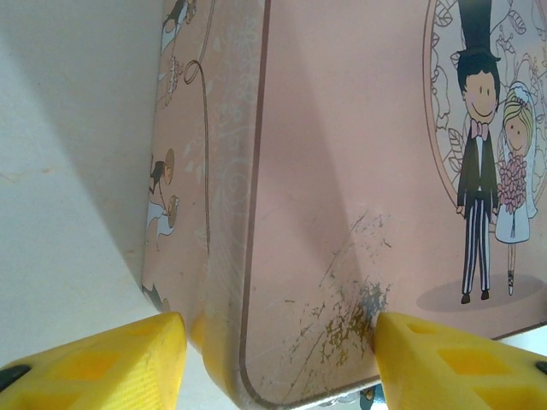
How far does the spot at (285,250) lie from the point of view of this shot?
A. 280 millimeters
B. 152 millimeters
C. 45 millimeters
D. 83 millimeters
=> D. 83 millimeters
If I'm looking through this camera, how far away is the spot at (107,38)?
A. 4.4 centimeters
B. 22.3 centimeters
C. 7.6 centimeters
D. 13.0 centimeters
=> D. 13.0 centimeters
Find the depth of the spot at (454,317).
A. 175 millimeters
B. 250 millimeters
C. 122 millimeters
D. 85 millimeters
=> C. 122 millimeters
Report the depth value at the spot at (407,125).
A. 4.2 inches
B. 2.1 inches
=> A. 4.2 inches
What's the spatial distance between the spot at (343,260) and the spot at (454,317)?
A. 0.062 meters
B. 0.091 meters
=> A. 0.062 meters
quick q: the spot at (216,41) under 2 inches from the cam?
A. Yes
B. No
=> B. No
